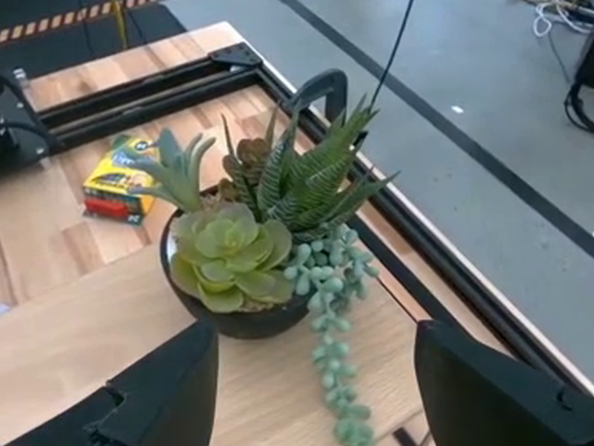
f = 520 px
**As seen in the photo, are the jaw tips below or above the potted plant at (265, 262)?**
Below.

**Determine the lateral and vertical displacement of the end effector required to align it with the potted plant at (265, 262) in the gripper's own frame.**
15 millimetres to the left, then 51 millimetres down.

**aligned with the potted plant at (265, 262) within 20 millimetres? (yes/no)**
No.

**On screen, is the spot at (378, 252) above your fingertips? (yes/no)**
Yes.

